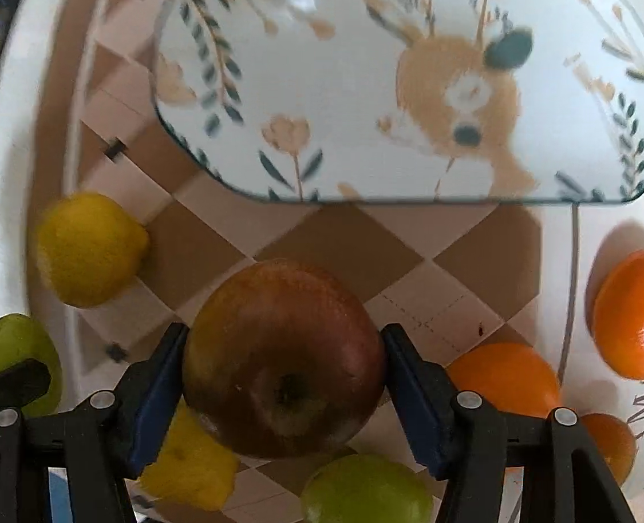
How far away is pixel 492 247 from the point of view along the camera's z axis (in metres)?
0.153

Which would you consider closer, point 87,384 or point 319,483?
point 319,483

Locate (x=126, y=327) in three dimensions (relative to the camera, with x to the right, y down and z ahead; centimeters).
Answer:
(-11.0, 4.0, 17.7)

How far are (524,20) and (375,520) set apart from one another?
253 millimetres

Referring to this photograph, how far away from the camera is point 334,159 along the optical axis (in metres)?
0.149

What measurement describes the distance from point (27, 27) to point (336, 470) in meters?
0.412

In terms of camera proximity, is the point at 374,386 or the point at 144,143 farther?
the point at 144,143

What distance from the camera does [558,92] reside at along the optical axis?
13.6 cm

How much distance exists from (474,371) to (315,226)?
0.096 m

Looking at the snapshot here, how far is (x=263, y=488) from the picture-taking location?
0.173m

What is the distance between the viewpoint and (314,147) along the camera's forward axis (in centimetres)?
15.0

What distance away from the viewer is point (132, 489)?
0.610 feet

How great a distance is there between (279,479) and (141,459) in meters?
0.136

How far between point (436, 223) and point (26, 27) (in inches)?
14.70

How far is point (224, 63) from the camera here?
0.151 m

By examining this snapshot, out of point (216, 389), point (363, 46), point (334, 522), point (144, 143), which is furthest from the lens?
point (144, 143)

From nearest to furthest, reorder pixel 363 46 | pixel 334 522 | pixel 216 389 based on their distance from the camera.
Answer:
1. pixel 216 389
2. pixel 334 522
3. pixel 363 46

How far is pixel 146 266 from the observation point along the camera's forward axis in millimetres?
173

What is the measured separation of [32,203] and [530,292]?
12.20 inches

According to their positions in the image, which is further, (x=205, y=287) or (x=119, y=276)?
(x=205, y=287)

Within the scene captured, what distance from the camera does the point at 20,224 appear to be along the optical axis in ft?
0.610

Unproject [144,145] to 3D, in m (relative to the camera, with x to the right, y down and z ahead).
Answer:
(-0.097, -0.064, 0.170)

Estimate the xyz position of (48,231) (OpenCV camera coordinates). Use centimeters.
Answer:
(-12.2, -1.2, 12.4)
